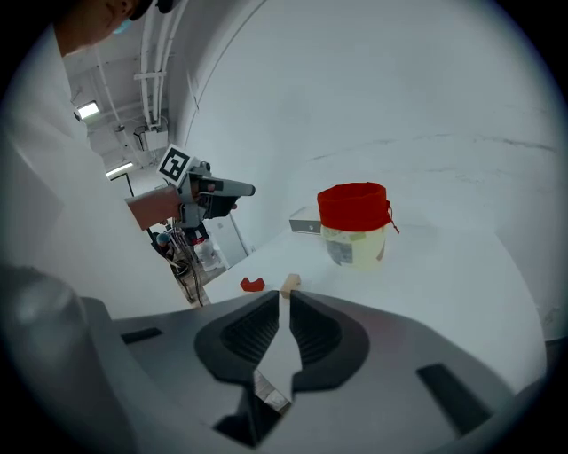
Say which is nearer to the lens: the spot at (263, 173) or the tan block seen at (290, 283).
the tan block seen at (290, 283)
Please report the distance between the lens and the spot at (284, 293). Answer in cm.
around 29.2 cm
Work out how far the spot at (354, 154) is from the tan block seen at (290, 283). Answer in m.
around 0.486 m
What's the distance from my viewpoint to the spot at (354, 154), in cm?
around 42.7 cm
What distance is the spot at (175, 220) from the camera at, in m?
around 0.239 m
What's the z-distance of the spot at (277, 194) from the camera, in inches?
around 31.9 in
